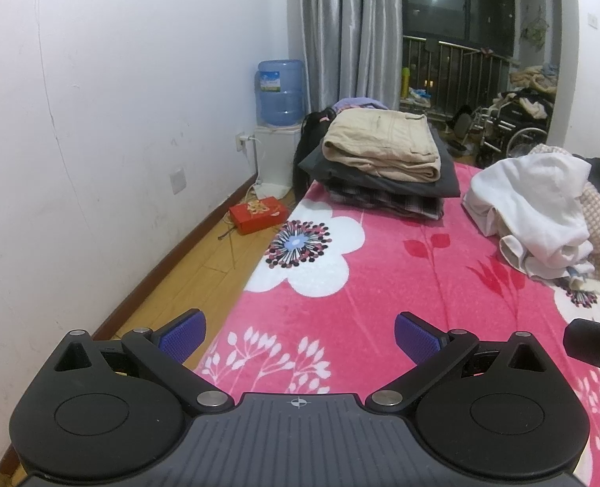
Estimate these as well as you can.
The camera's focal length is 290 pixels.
**How far does the spot at (113,301) lie from the point of view of this shot?**
34.6 inches

**Looking at this photo, what's the depth of the spot at (114,142)?**
29.9 inches

**How far is the spot at (327,359) from where the picture was taken?**
12.6 inches

**farther from camera: the spot at (395,246) or the spot at (376,426)?**
The spot at (395,246)

**What is the depth value of the spot at (349,319)?**
14.4 inches

**Estimate the distance from the camera to the spot at (190,7).**
32.8 inches

